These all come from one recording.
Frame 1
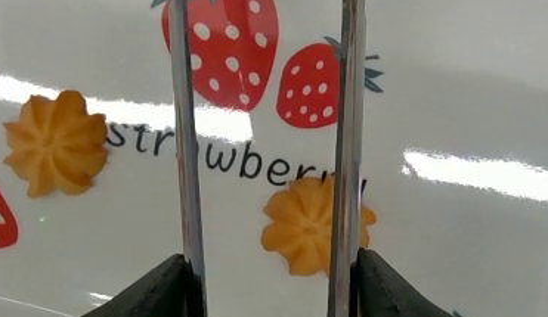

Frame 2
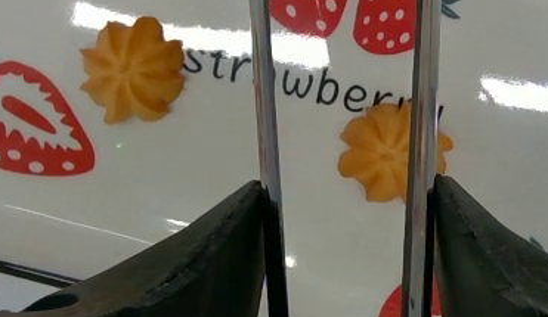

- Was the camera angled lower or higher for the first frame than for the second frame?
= higher
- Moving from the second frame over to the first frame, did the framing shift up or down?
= up
